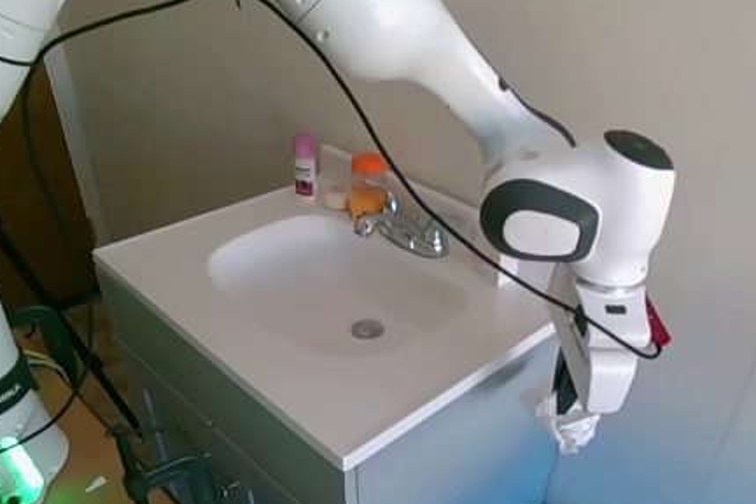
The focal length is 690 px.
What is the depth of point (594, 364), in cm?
66.4
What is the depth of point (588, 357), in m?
0.667
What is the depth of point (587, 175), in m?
0.610
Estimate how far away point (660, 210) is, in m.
0.625
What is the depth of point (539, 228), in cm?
62.1
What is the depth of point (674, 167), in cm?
61.8
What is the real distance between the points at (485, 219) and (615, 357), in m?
0.183
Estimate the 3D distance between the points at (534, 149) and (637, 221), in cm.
11.9
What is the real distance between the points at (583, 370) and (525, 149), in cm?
22.7
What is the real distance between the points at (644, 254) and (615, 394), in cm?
14.0
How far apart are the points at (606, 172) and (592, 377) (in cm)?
19.5
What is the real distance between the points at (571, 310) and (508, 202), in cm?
14.0
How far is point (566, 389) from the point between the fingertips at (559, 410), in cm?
5.4
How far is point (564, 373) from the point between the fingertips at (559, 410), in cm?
6.9
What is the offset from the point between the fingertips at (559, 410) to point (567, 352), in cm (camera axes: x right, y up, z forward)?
-0.5, 7.3, -8.4
